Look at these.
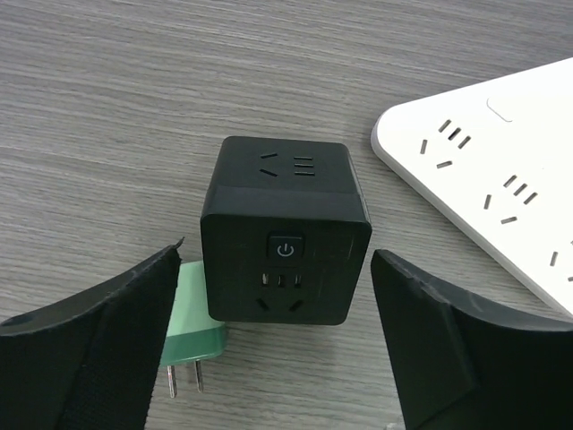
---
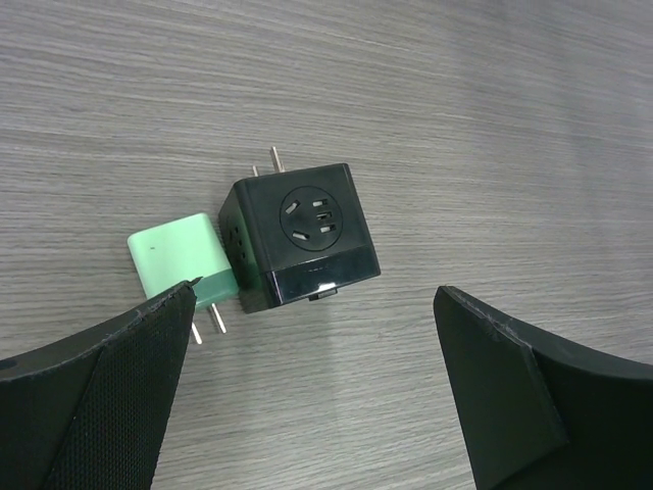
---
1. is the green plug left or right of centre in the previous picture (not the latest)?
Left.
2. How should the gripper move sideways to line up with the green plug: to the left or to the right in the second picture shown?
Left.
